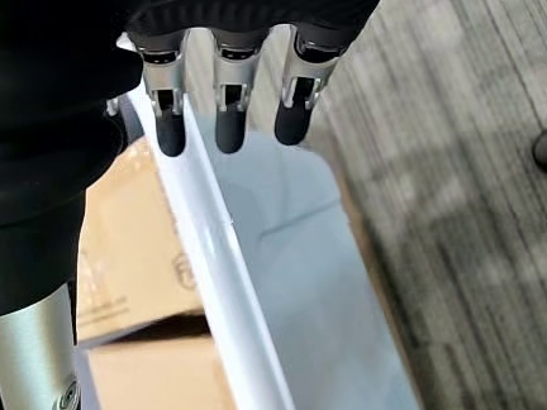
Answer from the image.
the depth at the point at (450, 298)? 23.7 inches.
Depth reading at the point at (526, 224)? 22.0 inches.
The point at (521, 152) is how far from the camera? 21.9 inches.
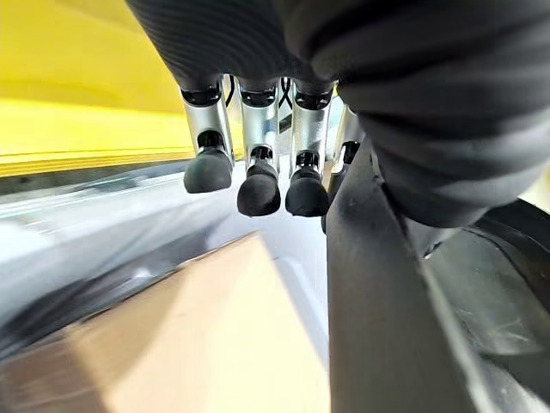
the depth at the point at (278, 28)? 2.5 inches.
Depth reading at the point at (357, 317)? 2.7 inches.
The point at (210, 188) is how far from the camera? 4.8 inches.
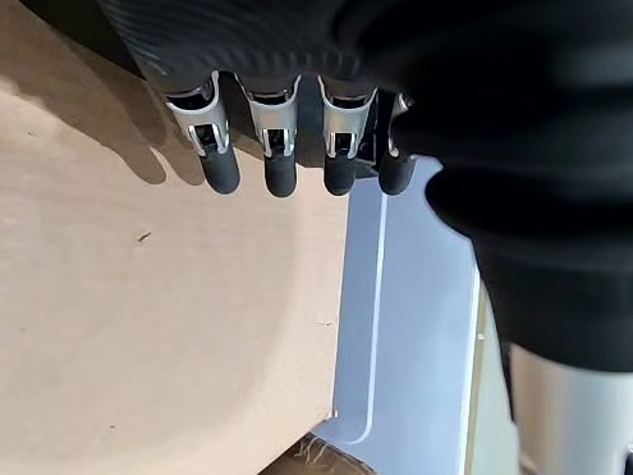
the depth at the point at (601, 360)? 2.2 inches.
Depth reading at the point at (620, 277)? 1.9 inches.
The point at (587, 60) is how far from the camera? 1.7 inches.
